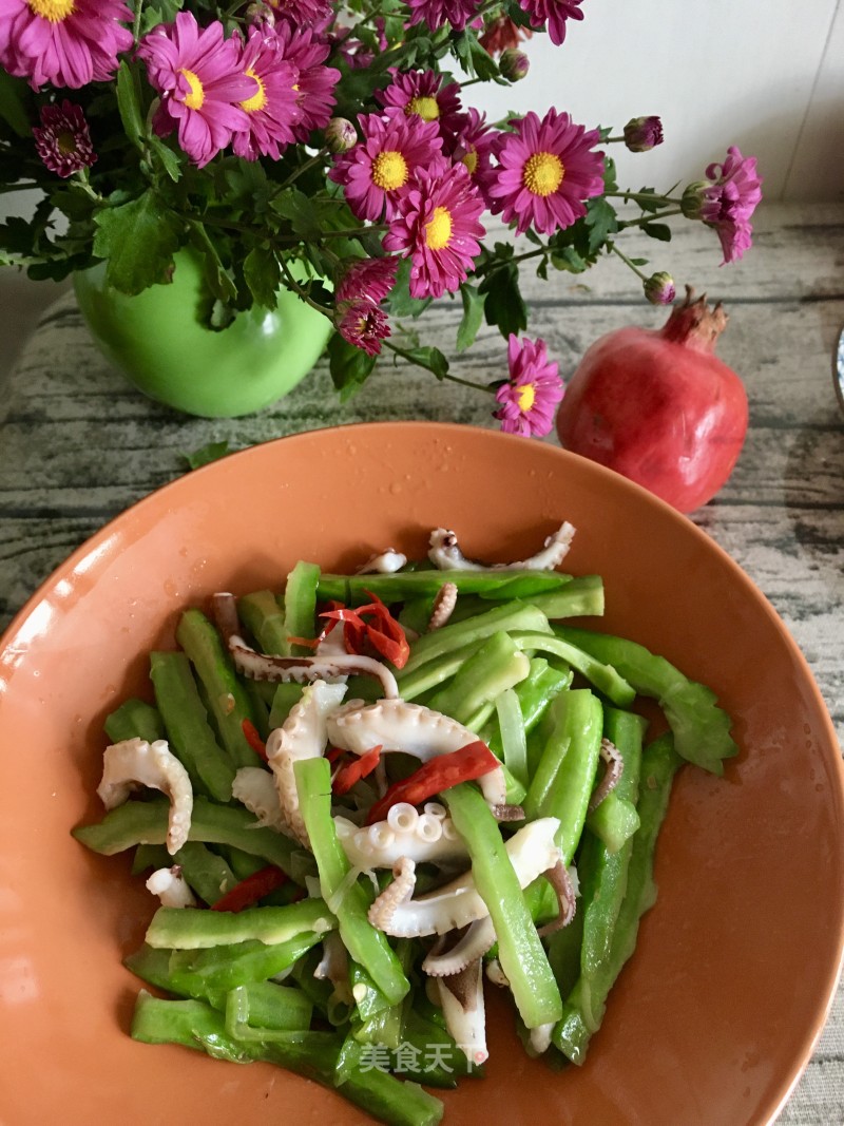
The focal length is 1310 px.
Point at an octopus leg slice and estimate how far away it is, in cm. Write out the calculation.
Position in the image: (459, 890)
Edges: (373, 926), (554, 842)
Span in the image = √((554 - 373)² + (926 - 842)²) = 200 px
True span ≈ 6.5 cm
Depth = focal length × true span / span in the image = 1310 × 6.5 / 200 = 42.6 cm
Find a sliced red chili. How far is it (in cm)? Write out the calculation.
Position in the image: (437, 777)
Edges: (367, 814), (491, 751)
Span in the image = √((491 - 367)² + (814 - 751)²) = 139 px
True span ≈ 4.6 cm
Depth = focal length × true span / span in the image = 1310 × 4.6 / 139 = 43.4 cm
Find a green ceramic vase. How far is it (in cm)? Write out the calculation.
Position in the image: (199, 350)
Edges: (82, 315), (312, 366)
Span in the image = √((312 - 82)² + (366 - 315)²) = 236 px
True span ≈ 9.7 cm
Depth = focal length × true span / span in the image = 1310 × 9.7 / 236 = 53.8 cm
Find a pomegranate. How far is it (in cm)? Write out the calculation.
Position in the image: (660, 405)
Edges: (643, 329), (684, 511)
Span in the image = √((684 - 643)² + (511 - 329)²) = 187 px
True span ≈ 7.9 cm
Depth = focal length × true span / span in the image = 1310 × 7.9 / 187 = 55.3 cm
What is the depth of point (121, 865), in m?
0.464
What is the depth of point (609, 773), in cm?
45.9
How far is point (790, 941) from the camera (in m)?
0.416
